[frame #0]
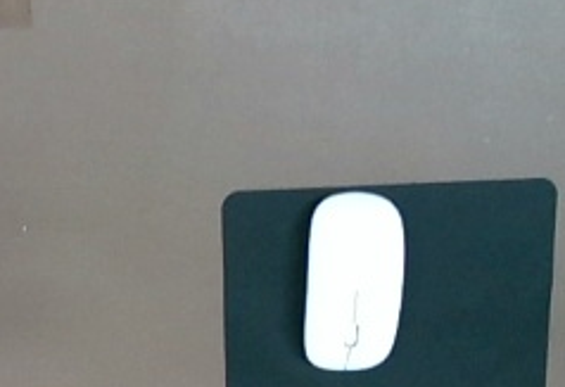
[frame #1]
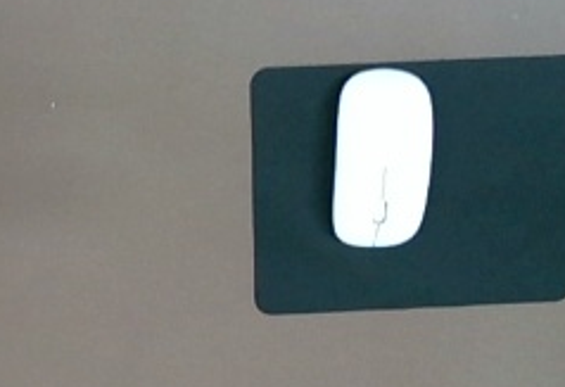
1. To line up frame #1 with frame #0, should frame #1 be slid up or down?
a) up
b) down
b
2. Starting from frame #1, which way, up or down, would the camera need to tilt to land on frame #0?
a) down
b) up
b
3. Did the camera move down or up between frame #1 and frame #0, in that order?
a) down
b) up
b
